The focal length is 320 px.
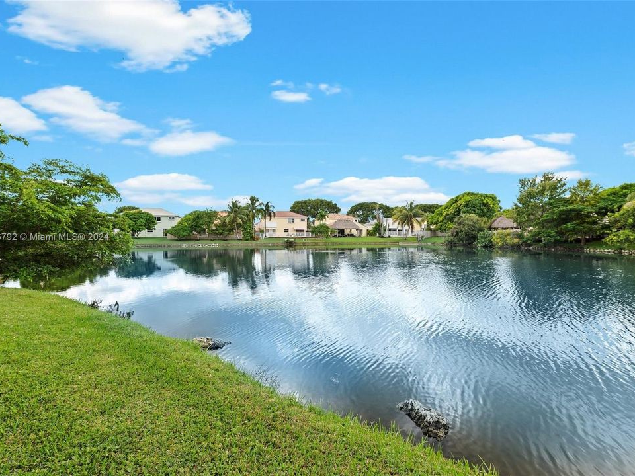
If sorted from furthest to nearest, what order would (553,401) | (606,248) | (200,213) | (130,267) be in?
(200,213), (606,248), (130,267), (553,401)

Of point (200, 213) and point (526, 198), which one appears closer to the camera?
point (526, 198)

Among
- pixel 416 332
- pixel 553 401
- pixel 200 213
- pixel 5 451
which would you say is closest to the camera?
pixel 5 451

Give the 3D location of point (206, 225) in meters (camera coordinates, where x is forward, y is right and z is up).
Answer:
(74.52, -25.51, 2.75)

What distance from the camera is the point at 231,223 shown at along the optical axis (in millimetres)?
72393

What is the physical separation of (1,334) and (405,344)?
414 inches

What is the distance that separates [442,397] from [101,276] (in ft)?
91.4

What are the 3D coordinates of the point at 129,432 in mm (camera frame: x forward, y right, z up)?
(4325, -2493, -2581)

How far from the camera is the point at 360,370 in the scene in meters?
8.80

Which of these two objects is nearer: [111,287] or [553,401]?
[553,401]

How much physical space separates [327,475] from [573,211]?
5241 cm

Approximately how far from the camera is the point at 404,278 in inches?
979

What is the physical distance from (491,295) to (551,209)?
39.1m

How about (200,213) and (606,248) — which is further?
(200,213)

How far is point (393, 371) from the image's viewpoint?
28.7 feet

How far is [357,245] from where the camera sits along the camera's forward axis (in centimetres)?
6784

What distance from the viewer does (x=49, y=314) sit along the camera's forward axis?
30.7 feet

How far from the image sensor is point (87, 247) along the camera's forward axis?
1454 centimetres

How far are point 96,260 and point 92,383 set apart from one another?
39.6 feet

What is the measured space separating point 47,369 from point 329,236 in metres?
74.0

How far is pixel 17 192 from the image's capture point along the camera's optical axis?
12.4 m

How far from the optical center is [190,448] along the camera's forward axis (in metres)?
4.14

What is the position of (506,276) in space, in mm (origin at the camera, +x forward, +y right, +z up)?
(24900, 14790, -2994)
